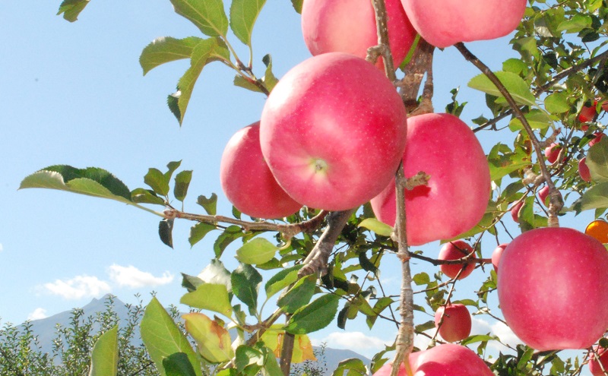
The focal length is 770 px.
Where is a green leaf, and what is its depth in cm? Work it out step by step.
Pixel: (80, 181)
Edge pixels: (26, 177), (130, 192)
Size in the image = √((130 − 26)² + (192 − 177)²) = 105 px
Actual size ≈ 6.5 cm
Depth = focal length × actual size ÷ size in the image = 770 × 6.5 ÷ 105 = 47.7 cm
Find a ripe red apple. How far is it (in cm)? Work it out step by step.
Pixel: (333, 131)
Edge pixels: (325, 209), (342, 52)
Size in the image = √((342 − 325)² + (209 − 52)²) = 158 px
Actual size ≈ 8.8 cm
Depth = focal length × actual size ÷ size in the image = 770 × 8.8 ÷ 158 = 42.9 cm
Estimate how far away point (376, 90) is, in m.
0.428
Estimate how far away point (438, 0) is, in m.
0.471
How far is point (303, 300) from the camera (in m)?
0.450
